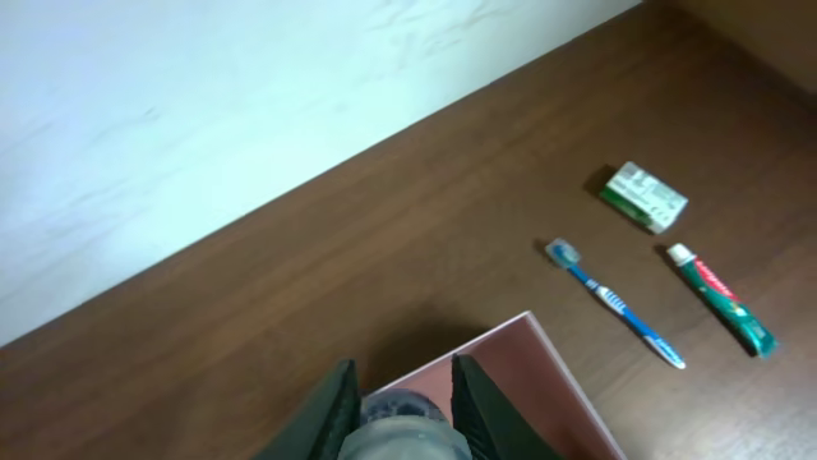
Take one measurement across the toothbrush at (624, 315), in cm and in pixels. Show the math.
Real size ≈ 18.9 cm
Edges: (551, 243), (676, 367)
Size in the image = √((676 − 551)² + (367 − 243)²) = 176 px
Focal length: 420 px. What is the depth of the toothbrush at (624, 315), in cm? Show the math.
Depth = focal length × real size ÷ size in the image = 420 × 18.9 ÷ 176 = 45.1 cm
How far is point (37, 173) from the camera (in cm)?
33.6
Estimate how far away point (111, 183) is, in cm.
38.4
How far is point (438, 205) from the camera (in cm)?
54.4
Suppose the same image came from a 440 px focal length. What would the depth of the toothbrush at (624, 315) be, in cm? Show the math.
Depth = focal length × real size ÷ size in the image = 440 × 18.9 ÷ 176 = 47.2 cm
